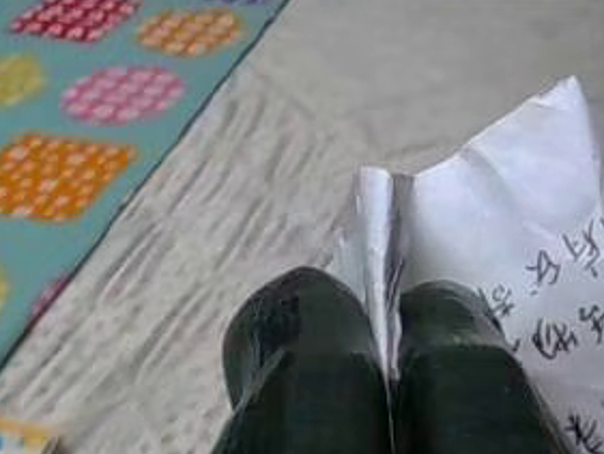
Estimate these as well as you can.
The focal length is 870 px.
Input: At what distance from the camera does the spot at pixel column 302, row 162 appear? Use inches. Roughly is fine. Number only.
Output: 31
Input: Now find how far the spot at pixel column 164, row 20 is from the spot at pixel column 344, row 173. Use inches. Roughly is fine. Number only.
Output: 15
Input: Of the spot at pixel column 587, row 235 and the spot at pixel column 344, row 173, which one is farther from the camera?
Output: spot at pixel column 344, row 173
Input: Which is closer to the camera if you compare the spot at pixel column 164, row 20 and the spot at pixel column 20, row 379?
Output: spot at pixel column 20, row 379
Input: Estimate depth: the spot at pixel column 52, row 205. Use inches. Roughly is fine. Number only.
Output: 29
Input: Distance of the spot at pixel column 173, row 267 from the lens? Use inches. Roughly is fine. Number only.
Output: 26
